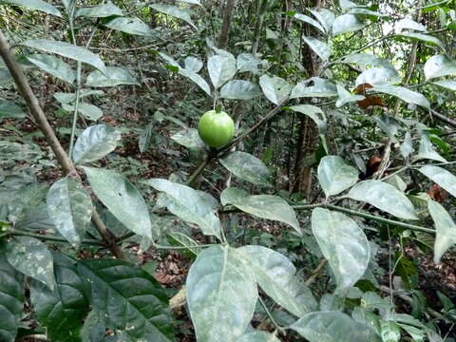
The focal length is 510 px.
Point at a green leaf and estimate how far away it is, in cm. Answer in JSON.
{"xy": [66, 51], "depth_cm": 52.9}
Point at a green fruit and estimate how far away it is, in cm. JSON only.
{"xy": [216, 128], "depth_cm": 65.7}
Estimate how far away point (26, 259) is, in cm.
53.3
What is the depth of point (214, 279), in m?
0.443
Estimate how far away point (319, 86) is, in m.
0.665
